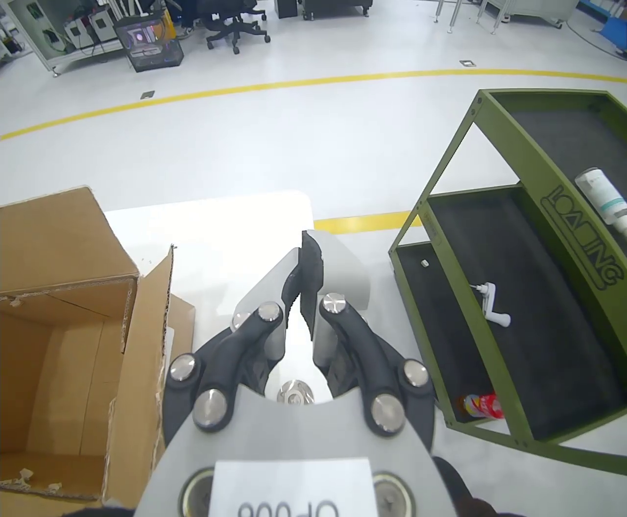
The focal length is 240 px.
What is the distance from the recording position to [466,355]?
0.795m

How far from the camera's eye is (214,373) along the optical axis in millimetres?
66

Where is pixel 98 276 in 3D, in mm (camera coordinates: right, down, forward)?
(-268, 33, 301)

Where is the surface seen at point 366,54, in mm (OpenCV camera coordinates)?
(584, -1805, 2044)

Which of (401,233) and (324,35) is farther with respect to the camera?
(324,35)

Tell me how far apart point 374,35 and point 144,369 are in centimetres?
316.6

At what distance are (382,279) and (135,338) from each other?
0.999 meters

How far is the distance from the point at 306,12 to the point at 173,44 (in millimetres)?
1488

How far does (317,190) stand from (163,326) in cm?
123.2

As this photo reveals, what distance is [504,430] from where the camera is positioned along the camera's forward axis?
740 mm

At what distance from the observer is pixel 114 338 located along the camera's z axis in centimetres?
42.4

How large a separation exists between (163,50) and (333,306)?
3.023 meters

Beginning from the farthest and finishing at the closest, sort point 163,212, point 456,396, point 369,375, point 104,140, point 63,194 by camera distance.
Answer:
point 104,140 > point 456,396 > point 163,212 > point 63,194 > point 369,375

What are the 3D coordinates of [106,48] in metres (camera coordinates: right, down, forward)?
(-2.019, -2.100, 2.204)

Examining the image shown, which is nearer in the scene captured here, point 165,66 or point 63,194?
point 63,194

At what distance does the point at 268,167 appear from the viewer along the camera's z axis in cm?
144.8

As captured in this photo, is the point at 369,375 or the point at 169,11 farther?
the point at 169,11

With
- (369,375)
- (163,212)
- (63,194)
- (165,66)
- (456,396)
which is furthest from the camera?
(165,66)

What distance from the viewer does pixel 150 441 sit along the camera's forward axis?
0.573ft

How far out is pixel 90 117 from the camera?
1844mm

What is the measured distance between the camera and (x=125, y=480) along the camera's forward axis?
185mm

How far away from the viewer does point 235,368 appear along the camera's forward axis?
0.228ft

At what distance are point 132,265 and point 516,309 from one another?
0.832 metres
